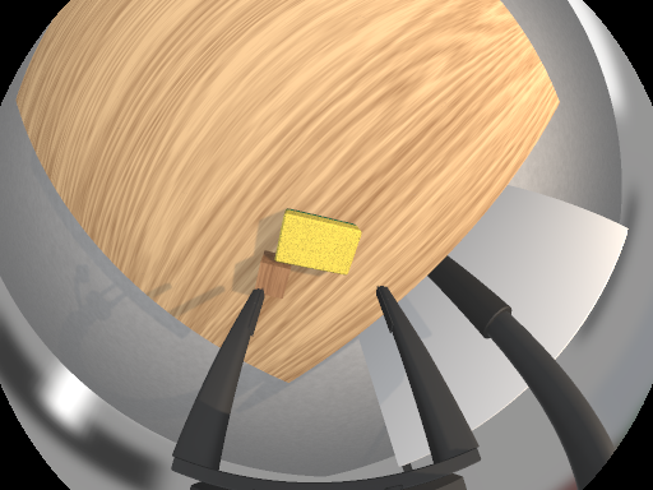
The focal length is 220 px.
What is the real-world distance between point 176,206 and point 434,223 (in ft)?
1.091

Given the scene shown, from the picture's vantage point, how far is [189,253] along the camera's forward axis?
25.0 cm

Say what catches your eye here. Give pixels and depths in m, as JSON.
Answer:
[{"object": "block", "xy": [272, 276], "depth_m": 0.238}, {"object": "sponge", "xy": [316, 241], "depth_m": 0.233}]

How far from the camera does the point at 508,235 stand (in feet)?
1.758

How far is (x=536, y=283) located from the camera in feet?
1.241

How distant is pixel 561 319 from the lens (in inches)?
10.64

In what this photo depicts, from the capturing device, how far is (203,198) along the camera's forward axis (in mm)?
227

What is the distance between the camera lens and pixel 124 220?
21.9 cm

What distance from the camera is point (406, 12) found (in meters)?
0.157

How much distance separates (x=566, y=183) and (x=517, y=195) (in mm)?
1469

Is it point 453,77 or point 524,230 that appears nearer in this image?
point 453,77

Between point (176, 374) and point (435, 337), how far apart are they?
183.8 centimetres

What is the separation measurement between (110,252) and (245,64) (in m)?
0.334

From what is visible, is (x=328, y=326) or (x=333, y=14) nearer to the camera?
(x=333, y=14)

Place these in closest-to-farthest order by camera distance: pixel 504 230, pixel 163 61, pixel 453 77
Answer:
pixel 163 61
pixel 453 77
pixel 504 230

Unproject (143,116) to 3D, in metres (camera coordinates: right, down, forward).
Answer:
(-0.229, -0.160, 0.175)

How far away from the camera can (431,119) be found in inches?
8.62

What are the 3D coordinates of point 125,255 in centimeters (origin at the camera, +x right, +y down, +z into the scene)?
(-30.5, 1.6, 23.7)
